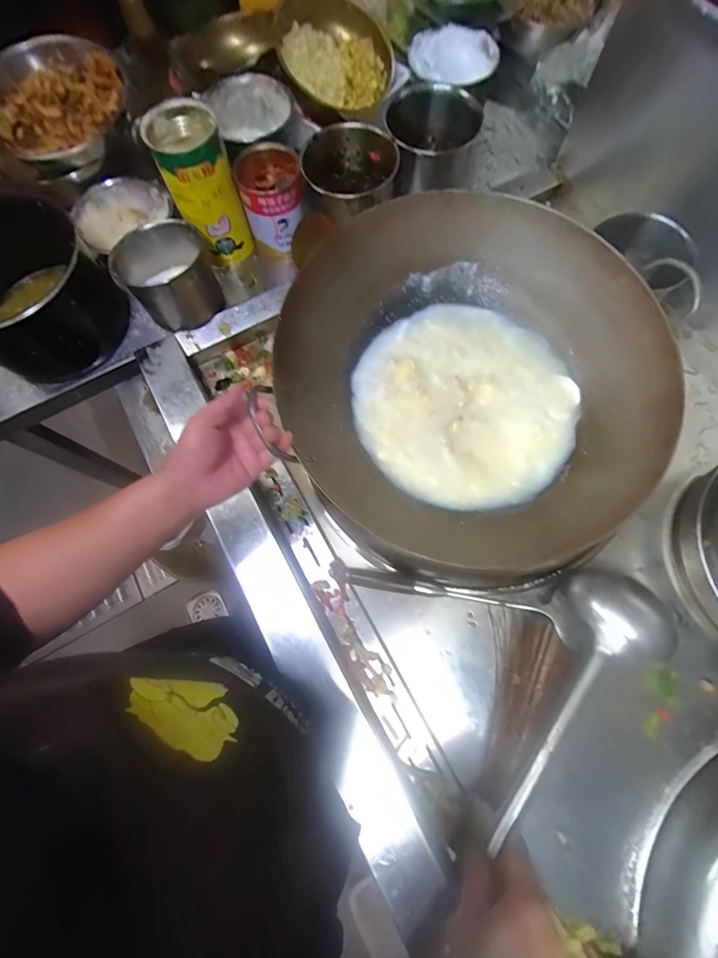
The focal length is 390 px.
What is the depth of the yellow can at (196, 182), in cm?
59.2
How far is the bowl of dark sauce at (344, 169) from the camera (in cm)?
61.2
